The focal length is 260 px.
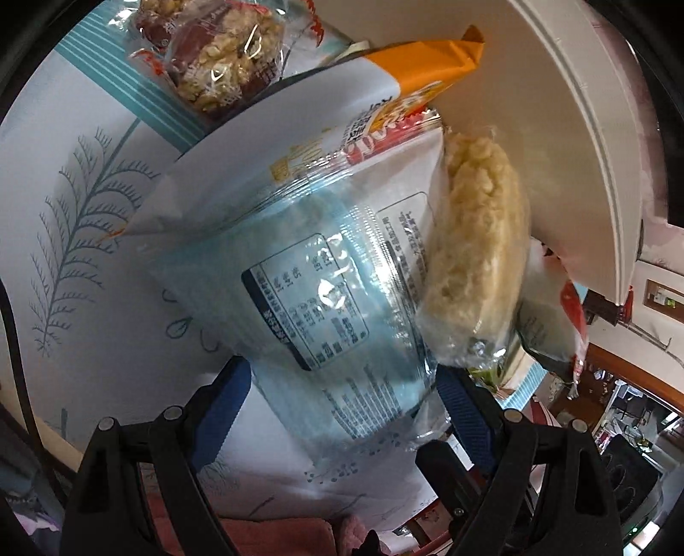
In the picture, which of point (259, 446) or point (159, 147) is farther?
point (259, 446)

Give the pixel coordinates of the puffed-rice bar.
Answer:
(475, 265)

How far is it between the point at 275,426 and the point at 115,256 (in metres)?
0.112

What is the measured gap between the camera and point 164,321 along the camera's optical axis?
0.302 feet

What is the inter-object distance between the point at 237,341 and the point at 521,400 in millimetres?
288

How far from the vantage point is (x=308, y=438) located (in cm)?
12.9

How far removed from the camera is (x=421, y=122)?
3.54 inches

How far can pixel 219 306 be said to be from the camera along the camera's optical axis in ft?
0.309

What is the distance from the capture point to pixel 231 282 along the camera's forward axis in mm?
91

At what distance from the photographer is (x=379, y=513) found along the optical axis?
0.649ft

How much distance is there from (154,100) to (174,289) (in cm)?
8.1

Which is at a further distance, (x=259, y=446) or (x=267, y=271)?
(x=259, y=446)

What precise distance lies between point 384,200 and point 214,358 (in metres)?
0.095

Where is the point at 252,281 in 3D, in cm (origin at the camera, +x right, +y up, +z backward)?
(-3.1, 0.3, -9.1)

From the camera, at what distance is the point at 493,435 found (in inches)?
2.44

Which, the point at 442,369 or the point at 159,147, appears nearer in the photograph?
the point at 159,147

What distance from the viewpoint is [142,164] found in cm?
7.2

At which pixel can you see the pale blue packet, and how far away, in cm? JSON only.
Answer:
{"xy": [308, 299], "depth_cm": 9.7}

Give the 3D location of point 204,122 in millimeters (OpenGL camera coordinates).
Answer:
(-50, 62, -74)
